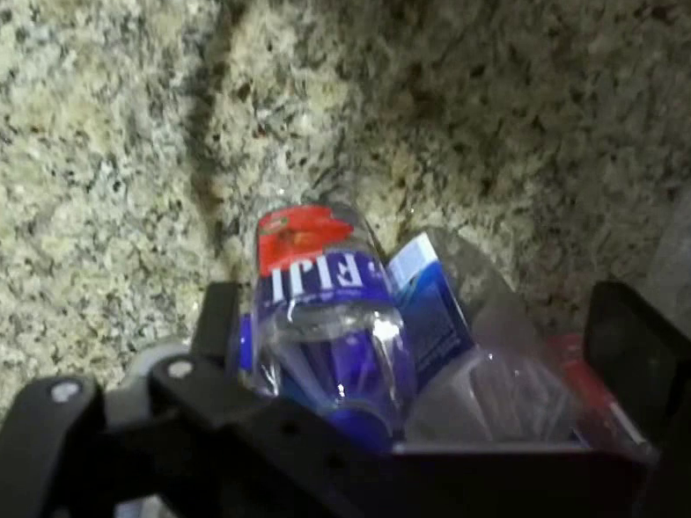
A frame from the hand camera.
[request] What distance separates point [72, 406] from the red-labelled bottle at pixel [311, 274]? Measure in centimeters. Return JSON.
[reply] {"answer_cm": 17.5}
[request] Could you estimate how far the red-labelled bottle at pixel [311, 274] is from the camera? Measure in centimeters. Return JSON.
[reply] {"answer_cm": 27.2}
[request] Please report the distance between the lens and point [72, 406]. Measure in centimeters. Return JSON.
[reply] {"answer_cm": 10.0}
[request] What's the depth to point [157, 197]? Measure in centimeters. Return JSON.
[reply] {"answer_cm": 34.6}
